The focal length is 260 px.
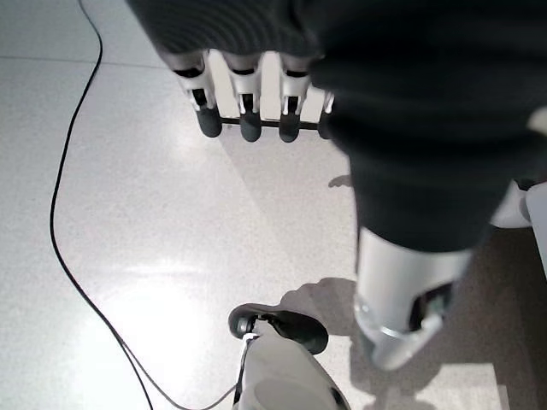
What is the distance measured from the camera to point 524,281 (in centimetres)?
53.8

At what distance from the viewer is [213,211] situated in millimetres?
567

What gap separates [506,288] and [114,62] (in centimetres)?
104.1

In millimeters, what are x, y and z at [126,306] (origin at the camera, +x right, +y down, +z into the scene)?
(-280, 154, 510)

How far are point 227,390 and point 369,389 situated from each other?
0.840ft

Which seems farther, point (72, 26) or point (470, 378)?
point (72, 26)

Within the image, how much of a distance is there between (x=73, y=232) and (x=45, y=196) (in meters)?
0.110

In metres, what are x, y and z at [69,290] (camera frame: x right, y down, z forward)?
(-0.393, 0.125, 0.517)

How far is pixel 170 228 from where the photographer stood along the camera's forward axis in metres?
0.555

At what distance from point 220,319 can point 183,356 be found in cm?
9.1

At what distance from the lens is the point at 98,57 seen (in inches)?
26.43

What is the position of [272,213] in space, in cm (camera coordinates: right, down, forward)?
(0.5, -3.1, 56.9)

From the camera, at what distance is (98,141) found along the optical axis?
0.608 meters

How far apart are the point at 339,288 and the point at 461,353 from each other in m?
0.252

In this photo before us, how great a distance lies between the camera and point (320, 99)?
0.552 meters

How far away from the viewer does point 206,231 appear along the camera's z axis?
0.554 meters

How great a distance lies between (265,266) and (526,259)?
0.543m

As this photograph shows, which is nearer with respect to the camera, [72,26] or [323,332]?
[323,332]

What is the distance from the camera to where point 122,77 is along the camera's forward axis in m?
0.658

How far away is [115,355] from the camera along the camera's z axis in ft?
1.591
